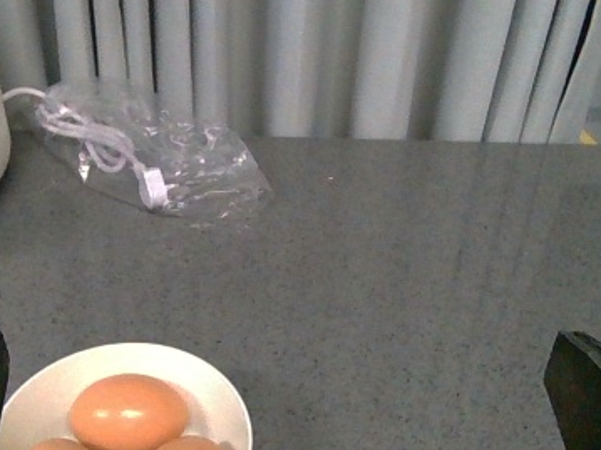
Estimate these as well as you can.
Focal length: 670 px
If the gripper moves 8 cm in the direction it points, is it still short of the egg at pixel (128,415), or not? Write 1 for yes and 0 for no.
1
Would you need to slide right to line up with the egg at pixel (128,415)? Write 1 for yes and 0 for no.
0
